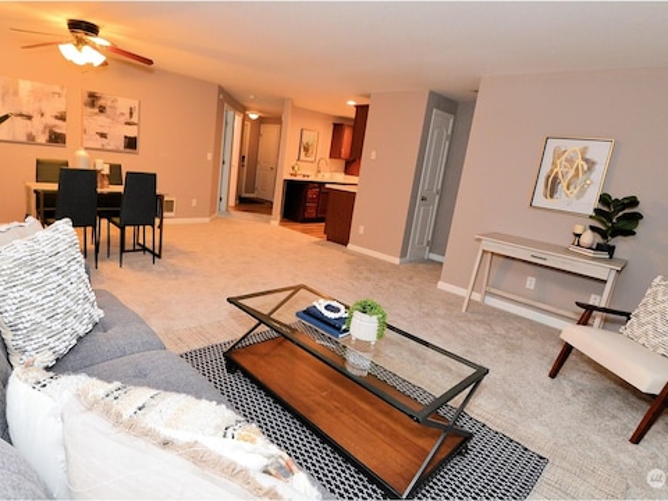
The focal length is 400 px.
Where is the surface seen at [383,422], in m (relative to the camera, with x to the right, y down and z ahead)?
(0.22, 0.78, 1.85)

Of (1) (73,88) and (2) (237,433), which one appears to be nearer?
(2) (237,433)

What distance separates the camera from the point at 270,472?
2.44 feet

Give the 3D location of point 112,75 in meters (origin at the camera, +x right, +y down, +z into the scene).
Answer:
(-2.97, -2.33, 5.12)

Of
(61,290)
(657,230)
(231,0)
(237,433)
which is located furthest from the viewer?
(657,230)

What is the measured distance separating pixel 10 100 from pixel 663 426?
6.56 metres

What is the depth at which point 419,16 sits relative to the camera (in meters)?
2.68

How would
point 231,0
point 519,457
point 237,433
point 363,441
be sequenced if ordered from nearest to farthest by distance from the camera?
point 237,433 → point 363,441 → point 519,457 → point 231,0

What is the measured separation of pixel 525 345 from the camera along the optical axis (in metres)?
3.46

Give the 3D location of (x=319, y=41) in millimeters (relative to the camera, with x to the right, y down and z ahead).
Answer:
(-135, -1767, 3398)

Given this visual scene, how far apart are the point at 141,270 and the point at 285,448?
2.81 meters

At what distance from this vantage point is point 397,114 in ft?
18.2

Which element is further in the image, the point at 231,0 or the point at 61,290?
the point at 231,0

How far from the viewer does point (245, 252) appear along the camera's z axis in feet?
16.7

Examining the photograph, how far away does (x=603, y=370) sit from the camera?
3.15 metres

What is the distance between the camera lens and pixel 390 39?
3227 millimetres

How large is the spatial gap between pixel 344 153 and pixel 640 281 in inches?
223

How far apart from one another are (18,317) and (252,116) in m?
9.25

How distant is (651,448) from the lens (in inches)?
90.6

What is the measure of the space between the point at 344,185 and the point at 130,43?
4.25 m

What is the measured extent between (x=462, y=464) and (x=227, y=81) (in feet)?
18.7

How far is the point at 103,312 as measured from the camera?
1.75 m

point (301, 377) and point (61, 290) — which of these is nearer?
point (61, 290)
